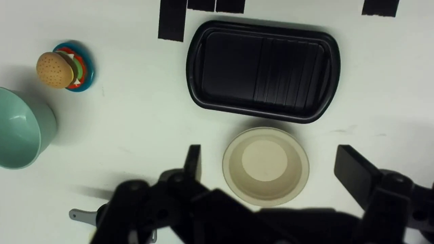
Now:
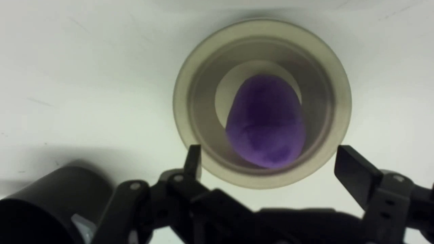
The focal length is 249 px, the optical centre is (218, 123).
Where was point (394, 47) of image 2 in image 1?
[308, 153]
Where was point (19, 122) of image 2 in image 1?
[112, 159]
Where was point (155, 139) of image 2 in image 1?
hidden
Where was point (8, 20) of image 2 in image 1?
[120, 110]
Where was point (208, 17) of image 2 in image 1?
[222, 126]
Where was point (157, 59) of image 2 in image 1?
[193, 141]
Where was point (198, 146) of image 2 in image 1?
on the gripper
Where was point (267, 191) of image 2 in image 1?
hidden
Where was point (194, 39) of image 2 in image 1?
[213, 135]
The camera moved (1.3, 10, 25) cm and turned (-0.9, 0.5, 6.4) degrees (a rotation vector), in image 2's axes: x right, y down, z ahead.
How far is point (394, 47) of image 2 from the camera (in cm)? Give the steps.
Same point in image 1: (308, 153)
Lens distortion: small
Without the rotation = (308, 153) rotated by (0.9, -0.5, -6.4) degrees = (308, 139)
Disparity in y = 139 - 47 = 92 px
Pixels from centre = 139 - 123 = 16 px
Depth = (focal length × move down - pixels from centre × move ahead) / disparity = (249 × 10 - 16 × 25) / 92 = (2490 - 400) / 92 = 2090 / 92 = 22.7 cm
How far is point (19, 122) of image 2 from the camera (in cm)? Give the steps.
Same point in image 1: (112, 159)
Lens distortion: small
Without the rotation = (112, 159) rotated by (0.9, -0.5, -6.4) degrees = (114, 167)
Disparity in x = 114 - 19 = 95 px
Pixels from centre = 114 - 218 = -104 px
Depth = (focal length × move right - pixels from centre × move ahead) / disparity = (249 × 1.3 - (-104) × 25) / 95 = (323.7 - (-2600)) / 95 = 2923.7 / 95 = 30.8 cm
